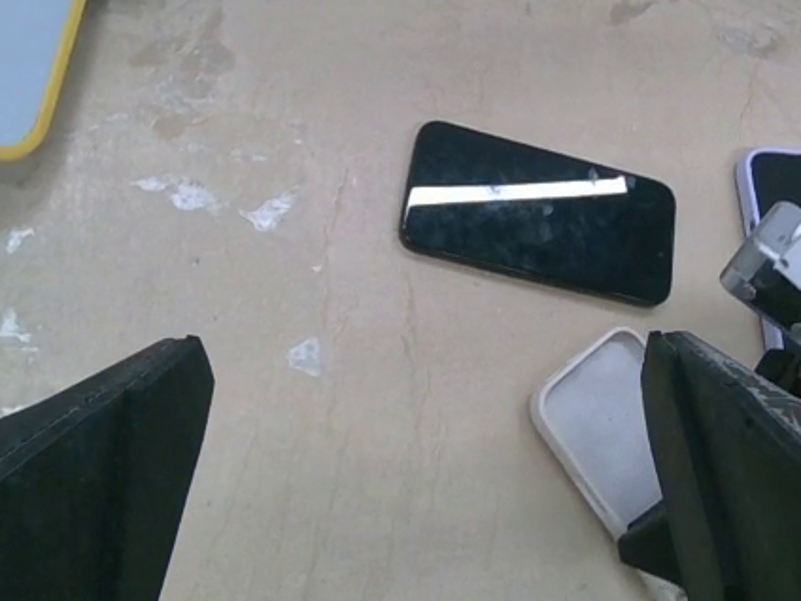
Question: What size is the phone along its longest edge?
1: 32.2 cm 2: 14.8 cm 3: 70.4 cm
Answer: 2

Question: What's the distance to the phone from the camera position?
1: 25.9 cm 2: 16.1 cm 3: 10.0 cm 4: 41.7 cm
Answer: 4

